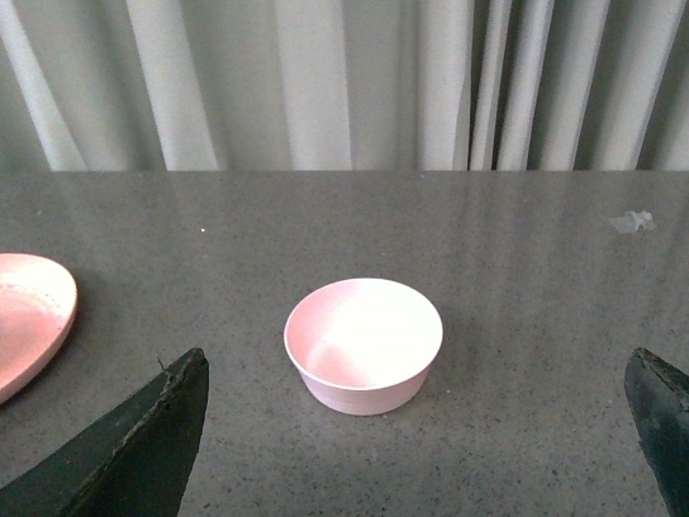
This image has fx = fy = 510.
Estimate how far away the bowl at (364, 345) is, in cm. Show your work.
True span ≈ 11.5 cm
Edges: (328, 405), (391, 280)
Span in pixels = sqrt((391 - 328)^2 + (405 - 280)^2) = 140 px
Distance = focal length * true span / span in pixels = 510 * 11.5 / 140 = 41.9 cm
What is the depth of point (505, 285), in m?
0.502
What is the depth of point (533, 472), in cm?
33.0
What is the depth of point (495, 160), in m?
0.726
